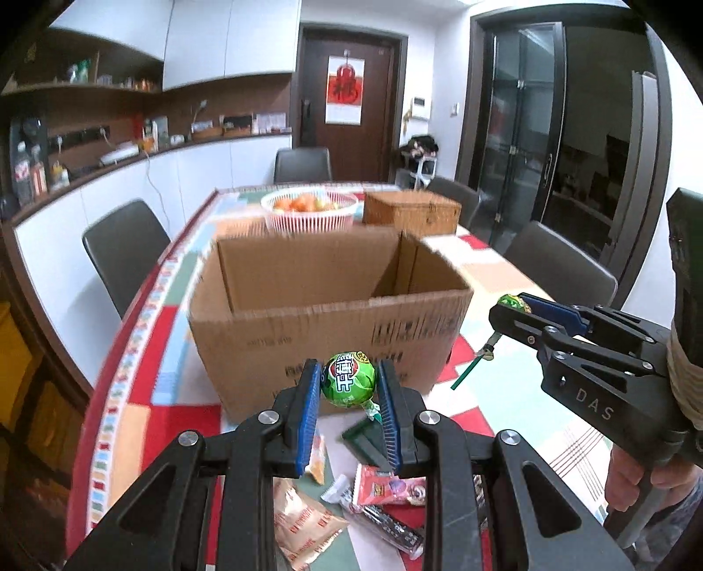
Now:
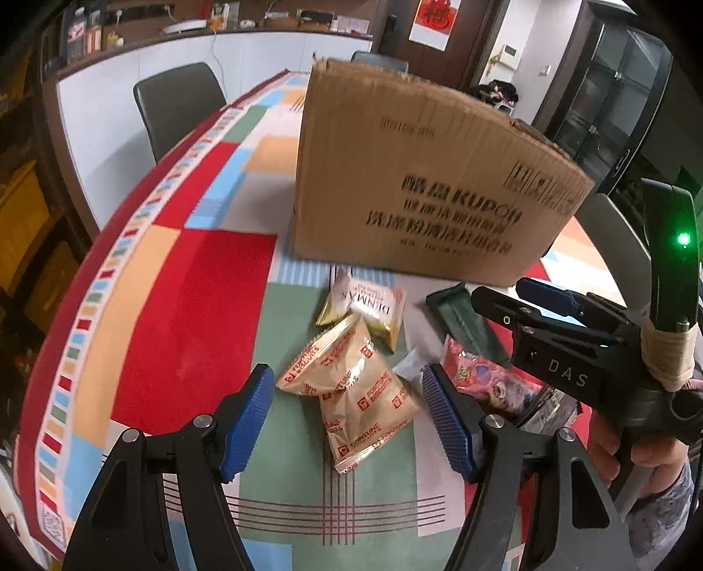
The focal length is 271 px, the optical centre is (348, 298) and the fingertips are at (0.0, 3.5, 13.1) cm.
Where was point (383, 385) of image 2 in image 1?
[307, 515]
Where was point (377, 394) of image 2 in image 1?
[304, 521]
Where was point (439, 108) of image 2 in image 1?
[285, 321]
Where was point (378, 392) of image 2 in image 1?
[304, 519]
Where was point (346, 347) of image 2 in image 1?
[276, 495]
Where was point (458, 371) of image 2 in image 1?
[372, 490]
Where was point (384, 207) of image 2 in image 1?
[281, 387]
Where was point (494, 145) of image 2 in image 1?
[345, 324]
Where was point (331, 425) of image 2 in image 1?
[279, 543]
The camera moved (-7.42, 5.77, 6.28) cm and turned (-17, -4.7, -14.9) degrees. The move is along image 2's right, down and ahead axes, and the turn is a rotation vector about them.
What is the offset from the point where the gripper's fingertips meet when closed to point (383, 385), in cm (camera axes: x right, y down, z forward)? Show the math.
Match in image 1: (307, 515)
Lens distortion: too large to triangulate
Estimated depth ≈ 14.7 cm
Right of the camera ≈ 2.0 cm
Down from the camera ≈ 4.9 cm
Offset = (right, down, depth) − fingertips = (2.0, 4.9, 14.7) − (0.0, 3.5, 13.1) = (2.0, 1.4, 1.6) cm
Would closing now pinch that exact spot? maybe
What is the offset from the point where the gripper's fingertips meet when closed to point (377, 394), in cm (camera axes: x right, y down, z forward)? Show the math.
Match in image 1: (304, 521)
Lens distortion: too large to triangulate
Estimated depth ≈ 14.2 cm
Right of the camera ≈ 1.6 cm
Down from the camera ≈ 5.3 cm
Offset = (right, down, depth) − fingertips = (1.6, 5.3, 14.2) − (0.0, 3.5, 13.1) = (1.6, 1.8, 1.1) cm
Would closing now pinch that exact spot? no
